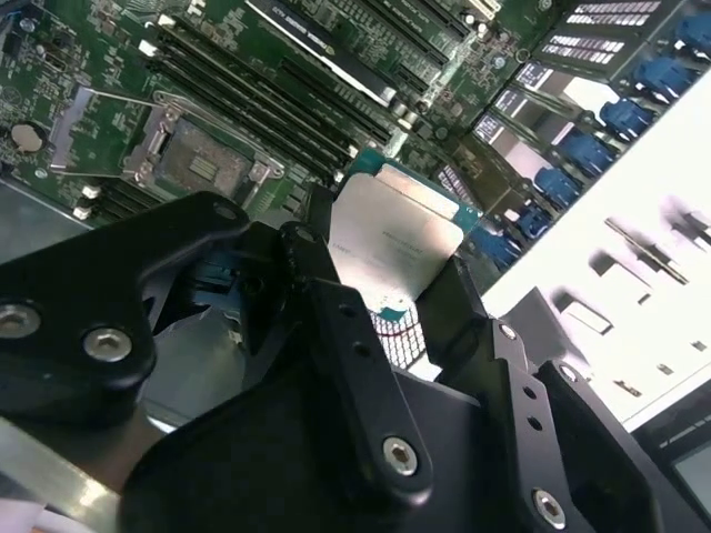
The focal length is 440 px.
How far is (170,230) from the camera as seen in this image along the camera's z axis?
0.089 metres

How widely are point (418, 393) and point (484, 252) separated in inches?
6.32

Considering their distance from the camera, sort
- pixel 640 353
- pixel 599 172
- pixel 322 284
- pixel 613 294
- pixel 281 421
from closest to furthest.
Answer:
pixel 281 421, pixel 322 284, pixel 599 172, pixel 613 294, pixel 640 353

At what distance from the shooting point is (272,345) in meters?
0.096

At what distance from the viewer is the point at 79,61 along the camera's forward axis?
0.961 feet

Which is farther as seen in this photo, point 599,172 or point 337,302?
point 599,172

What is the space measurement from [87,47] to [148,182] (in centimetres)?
9.6

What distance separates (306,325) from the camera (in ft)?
0.280

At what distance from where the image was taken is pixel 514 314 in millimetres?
317

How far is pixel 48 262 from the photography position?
0.223 feet

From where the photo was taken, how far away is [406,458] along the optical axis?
2.46 inches

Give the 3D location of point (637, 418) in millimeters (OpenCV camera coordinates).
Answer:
(322, 175, 494)

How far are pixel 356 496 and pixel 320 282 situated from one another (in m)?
0.043

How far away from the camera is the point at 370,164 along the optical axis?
0.433 feet

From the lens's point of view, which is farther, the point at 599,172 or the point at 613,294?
the point at 613,294

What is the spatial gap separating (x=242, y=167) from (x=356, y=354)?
0.280 m

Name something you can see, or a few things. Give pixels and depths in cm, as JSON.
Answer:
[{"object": "socket", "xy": [201, 161], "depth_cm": 32.6}, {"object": "cpu", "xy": [394, 238], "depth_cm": 14.2}]

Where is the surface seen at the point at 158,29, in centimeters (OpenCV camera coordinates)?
(-12.1, -14.5, 26.9)
